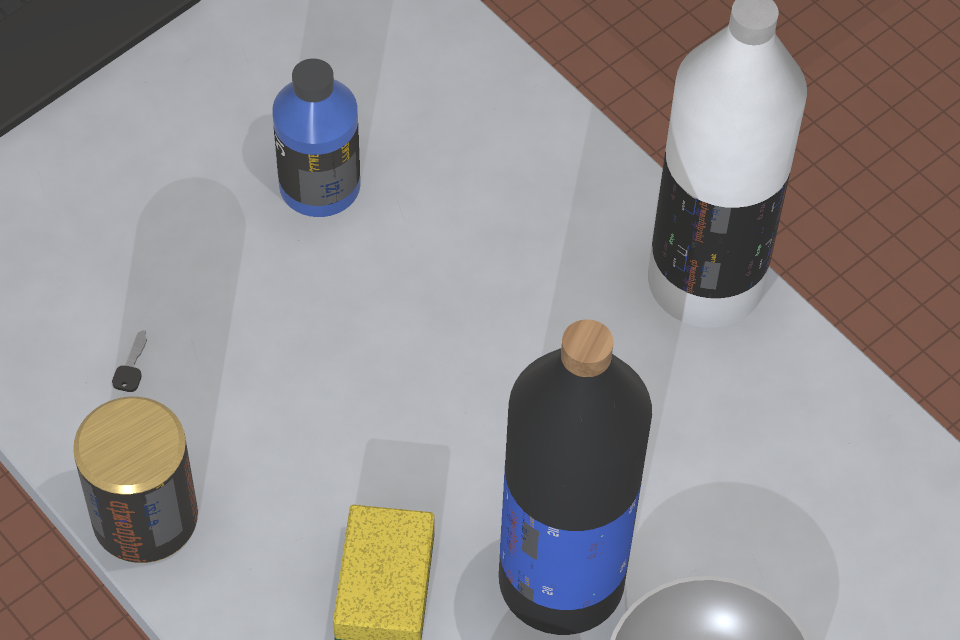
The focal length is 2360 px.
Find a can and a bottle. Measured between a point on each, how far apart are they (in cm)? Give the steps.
Can: at (136, 479), depth ~ 155.0 cm
Bottle: at (726, 170), depth ~ 158.6 cm
Difference in the image plane ~ 44.1 cm
Depth difference = 158.6 - 155.0 = 3.6 cm
Total distance = sqrt(difference in the image plane**2 + depth difference**2) = sqrt(44.1**2 + 3.6**2) = 44.2 cm
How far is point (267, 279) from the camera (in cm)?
176.7
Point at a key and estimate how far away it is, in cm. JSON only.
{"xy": [129, 370], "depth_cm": 171.8}
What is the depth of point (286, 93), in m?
1.72
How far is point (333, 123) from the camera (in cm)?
171.7
